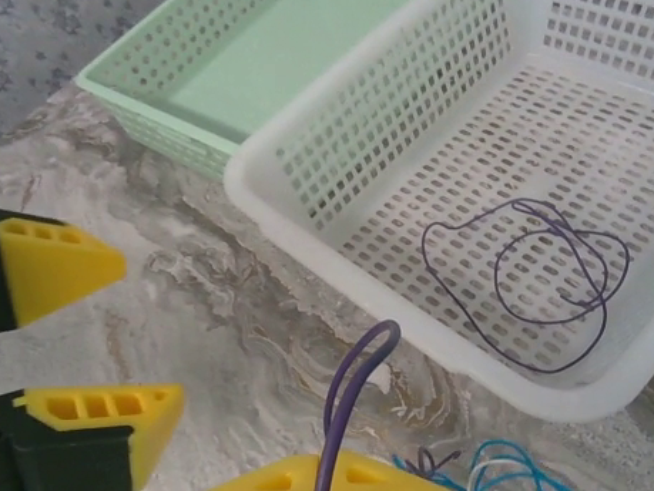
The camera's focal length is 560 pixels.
Prompt: Say the depth of the surface at <126, 185>. Round it.
Response: Approx. 53 cm.

Prompt: Estimate how far the surface at <151, 224> lies from the surface at <389, 113> in the physical scene. Round it.
Response: Approx. 23 cm.

Prompt: Find the depth of the surface at <423, 254>. Round it.
Response: Approx. 40 cm.

Prompt: What is the distance between the camera and the surface at <389, 113>? Round it.
Response: Approx. 43 cm.

Prompt: What's the depth of the surface at <631, 135> in this frame? Round it.
Response: Approx. 43 cm.

